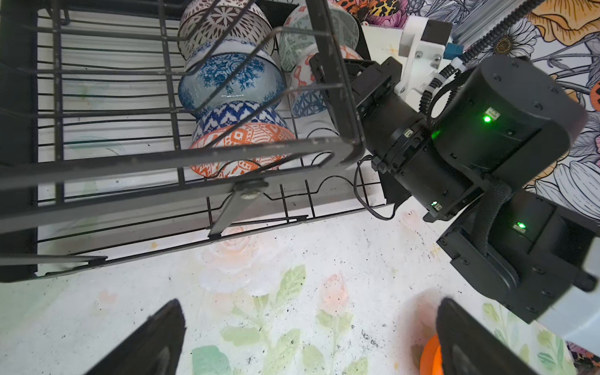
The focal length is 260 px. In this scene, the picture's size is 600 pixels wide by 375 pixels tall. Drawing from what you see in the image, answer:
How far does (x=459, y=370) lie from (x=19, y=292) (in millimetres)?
358

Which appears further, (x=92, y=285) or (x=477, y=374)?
(x=92, y=285)

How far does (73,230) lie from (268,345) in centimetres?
23.8

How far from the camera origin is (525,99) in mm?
143

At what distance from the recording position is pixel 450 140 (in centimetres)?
17.4

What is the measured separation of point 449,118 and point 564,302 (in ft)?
0.424

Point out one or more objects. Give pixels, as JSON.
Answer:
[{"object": "racked patterned bowls", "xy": [235, 81]}]

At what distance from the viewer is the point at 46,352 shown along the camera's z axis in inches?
10.14

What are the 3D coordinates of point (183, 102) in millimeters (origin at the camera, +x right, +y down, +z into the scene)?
(-130, -90, 291)

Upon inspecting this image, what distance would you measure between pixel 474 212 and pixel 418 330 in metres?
0.275

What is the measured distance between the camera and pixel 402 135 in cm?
22.3

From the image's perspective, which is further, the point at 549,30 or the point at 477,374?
the point at 549,30

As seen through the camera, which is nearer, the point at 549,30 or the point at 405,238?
the point at 405,238

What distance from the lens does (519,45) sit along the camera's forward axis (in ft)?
1.731

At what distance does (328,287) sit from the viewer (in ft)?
1.173

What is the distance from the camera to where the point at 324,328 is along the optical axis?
0.345 metres

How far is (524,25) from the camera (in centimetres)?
51.2

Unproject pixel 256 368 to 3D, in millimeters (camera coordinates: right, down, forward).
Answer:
(-48, 192, 311)
